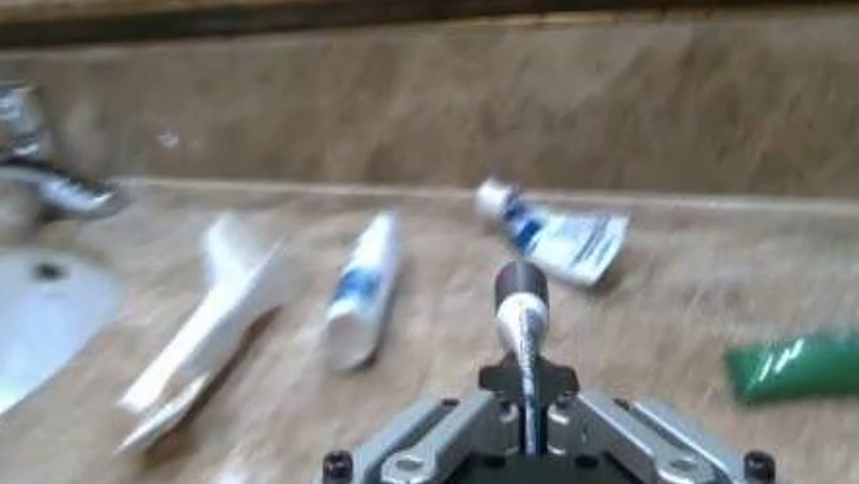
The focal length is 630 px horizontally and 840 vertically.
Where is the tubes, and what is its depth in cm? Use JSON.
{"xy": [360, 287], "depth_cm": 44.1}
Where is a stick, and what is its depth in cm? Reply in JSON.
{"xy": [209, 332], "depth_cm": 41.9}
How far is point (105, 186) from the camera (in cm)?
71.8
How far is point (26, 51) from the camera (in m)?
0.771
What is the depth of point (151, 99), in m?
0.735
